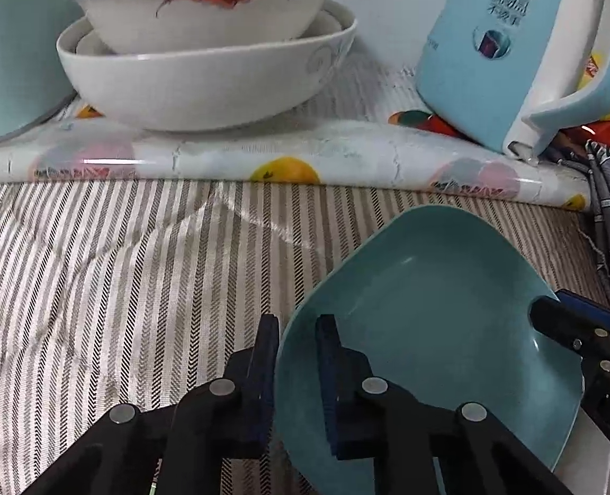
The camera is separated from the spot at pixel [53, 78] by 17.2 centimetres.
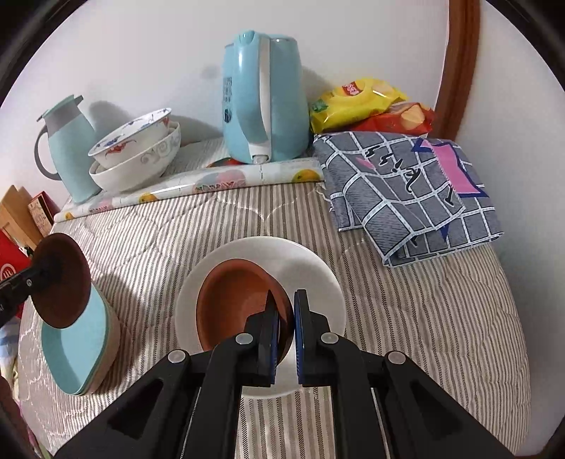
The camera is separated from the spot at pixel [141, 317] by 19.1 centimetres.
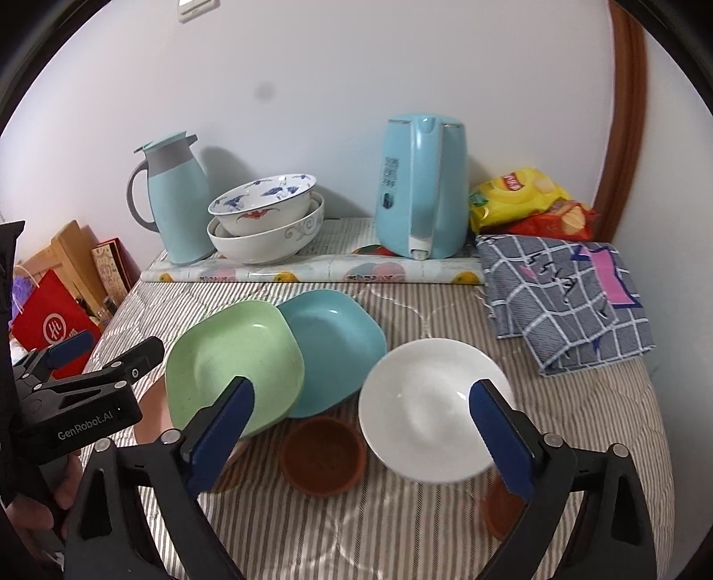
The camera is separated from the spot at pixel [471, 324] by 31.3 centimetres.
